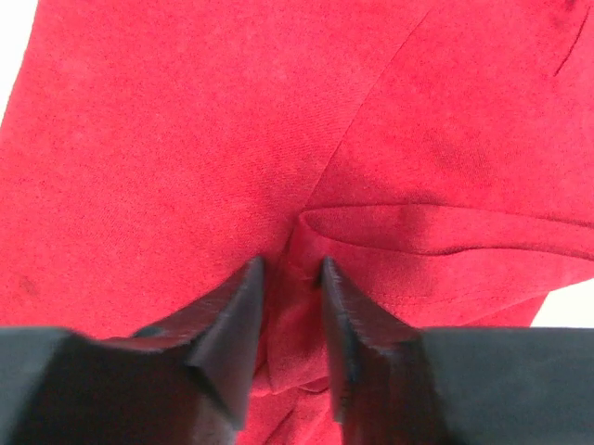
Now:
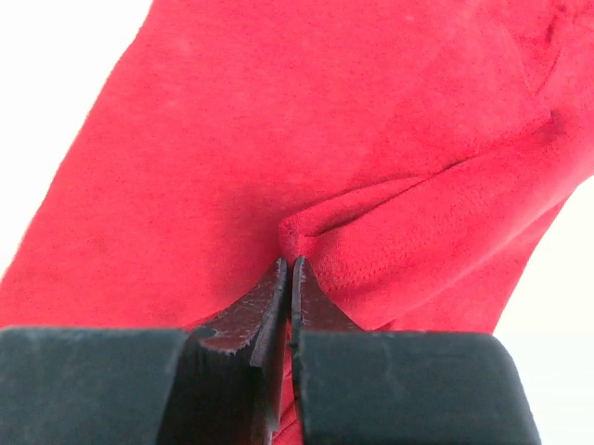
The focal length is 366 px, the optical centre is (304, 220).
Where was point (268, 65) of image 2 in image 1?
[183, 78]
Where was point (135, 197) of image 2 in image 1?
[57, 238]
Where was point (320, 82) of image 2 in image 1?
[251, 91]
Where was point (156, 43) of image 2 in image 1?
[49, 68]
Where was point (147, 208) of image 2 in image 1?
[70, 248]
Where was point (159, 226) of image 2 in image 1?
[86, 267]
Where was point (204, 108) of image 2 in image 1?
[116, 136]
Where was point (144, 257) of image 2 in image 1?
[76, 298]
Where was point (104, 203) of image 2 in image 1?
[25, 246]
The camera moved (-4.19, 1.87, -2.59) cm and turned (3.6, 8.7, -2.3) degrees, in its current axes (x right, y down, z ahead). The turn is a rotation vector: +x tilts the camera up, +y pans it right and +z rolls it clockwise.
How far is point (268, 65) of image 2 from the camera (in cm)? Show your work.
Same point in image 1: (183, 78)
Lens distortion: small
Corrected for the turn = (183, 78) rotated by (-3.6, -8.7, 2.3) degrees = (127, 90)
Disparity in x = 127 − 268 = -141 px
Pixels from centre = 127 − 304 = -177 px
Depth = (focal length × move right − pixels from centre × move ahead) ÷ disparity = (366 × (-4.19) − (-177) × (-2.59)) ÷ (-141) = (-1533.54 − 458.43) ÷ (-141) = -1991.97 ÷ (-141) = 14.1 cm
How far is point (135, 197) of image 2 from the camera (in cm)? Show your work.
Same point in image 1: (57, 238)
Lens distortion: small
Corrected for the turn = (57, 238) rotated by (-3.6, -8.7, 2.3) degrees = (-36, 253)
Disparity in x = -36 − 135 = -171 px
Pixels from centre = -36 − 304 = -340 px
Depth = (focal length × move right − pixels from centre × move ahead) ÷ disparity = (366 × (-4.19) − (-340) × (-2.59)) ÷ (-171) = (-1533.54 − 880.6) ÷ (-171) = -2414.14 ÷ (-171) = 14.1 cm
